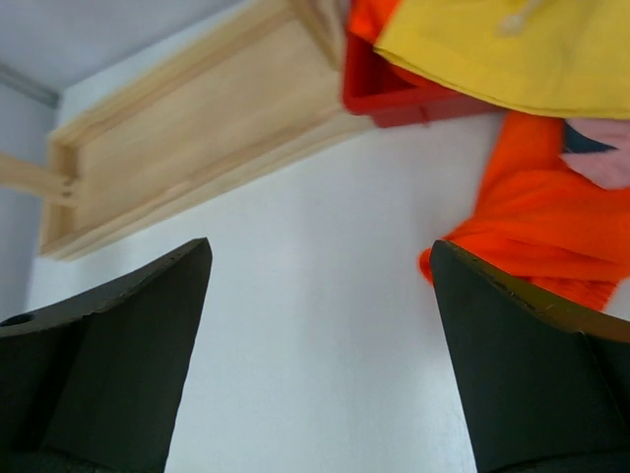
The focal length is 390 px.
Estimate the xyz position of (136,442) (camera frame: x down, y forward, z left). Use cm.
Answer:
(5.2, 9.7, 4.7)

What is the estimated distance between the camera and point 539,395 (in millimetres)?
78

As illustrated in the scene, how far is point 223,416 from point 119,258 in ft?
1.015

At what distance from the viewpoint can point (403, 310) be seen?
0.385 metres

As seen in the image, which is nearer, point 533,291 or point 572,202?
point 533,291

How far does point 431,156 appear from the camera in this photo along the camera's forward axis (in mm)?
415

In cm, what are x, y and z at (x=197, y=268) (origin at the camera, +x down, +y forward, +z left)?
(1.0, 13.5, 4.3)

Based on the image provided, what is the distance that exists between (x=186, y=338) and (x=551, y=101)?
30.8 cm

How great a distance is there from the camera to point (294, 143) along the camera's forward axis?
43.8 centimetres

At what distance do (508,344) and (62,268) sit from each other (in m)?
0.759

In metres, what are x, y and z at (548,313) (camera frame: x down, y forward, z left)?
(0.015, 0.079, -0.048)

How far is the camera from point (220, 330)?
480 mm

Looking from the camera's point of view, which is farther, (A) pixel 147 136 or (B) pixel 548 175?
(A) pixel 147 136

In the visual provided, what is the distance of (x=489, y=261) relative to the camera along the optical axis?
0.315 meters

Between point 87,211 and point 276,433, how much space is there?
19.98 inches

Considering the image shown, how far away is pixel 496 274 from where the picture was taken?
10.6cm

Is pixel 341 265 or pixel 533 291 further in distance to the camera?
pixel 341 265

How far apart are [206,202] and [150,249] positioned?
0.119 m

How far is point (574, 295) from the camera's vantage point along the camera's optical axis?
286 millimetres

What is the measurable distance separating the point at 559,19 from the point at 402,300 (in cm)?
27.0

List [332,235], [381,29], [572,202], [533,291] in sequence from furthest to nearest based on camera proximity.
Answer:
[332,235] > [381,29] > [572,202] > [533,291]

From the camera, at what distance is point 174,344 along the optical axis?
0.117 meters

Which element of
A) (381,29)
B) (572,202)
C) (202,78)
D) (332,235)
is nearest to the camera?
(572,202)
